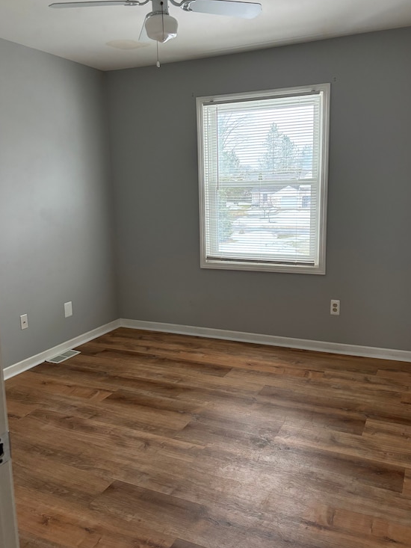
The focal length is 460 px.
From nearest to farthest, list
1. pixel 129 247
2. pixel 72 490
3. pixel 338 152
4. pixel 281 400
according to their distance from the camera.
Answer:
pixel 72 490, pixel 281 400, pixel 338 152, pixel 129 247

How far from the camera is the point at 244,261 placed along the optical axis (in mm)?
4176

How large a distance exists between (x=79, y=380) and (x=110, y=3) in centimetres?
250

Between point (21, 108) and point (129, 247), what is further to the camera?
point (129, 247)

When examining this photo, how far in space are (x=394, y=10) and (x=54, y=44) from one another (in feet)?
8.09

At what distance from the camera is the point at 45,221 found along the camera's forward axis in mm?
3866

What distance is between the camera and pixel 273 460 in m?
2.42

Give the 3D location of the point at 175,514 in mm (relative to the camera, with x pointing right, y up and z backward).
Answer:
(-132, -1050, -2026)

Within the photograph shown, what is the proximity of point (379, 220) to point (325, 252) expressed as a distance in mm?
492

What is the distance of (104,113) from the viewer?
450cm

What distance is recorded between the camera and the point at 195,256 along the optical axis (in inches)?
172

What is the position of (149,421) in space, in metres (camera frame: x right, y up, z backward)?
(-0.34, -0.90, -2.85)

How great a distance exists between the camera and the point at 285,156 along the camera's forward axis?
12.6 feet

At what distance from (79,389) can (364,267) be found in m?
2.39

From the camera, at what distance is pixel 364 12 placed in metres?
3.04

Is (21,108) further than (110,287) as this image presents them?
No

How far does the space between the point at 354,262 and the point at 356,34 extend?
1.74 m

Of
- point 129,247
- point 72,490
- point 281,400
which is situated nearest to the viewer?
point 72,490

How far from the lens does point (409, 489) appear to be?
84.4 inches

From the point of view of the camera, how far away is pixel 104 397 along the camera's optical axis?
3197 mm

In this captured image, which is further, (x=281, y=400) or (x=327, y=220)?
(x=327, y=220)

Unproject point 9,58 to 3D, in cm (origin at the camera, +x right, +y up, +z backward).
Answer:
(-146, 161, -346)

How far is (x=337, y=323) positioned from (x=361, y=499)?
76.2 inches
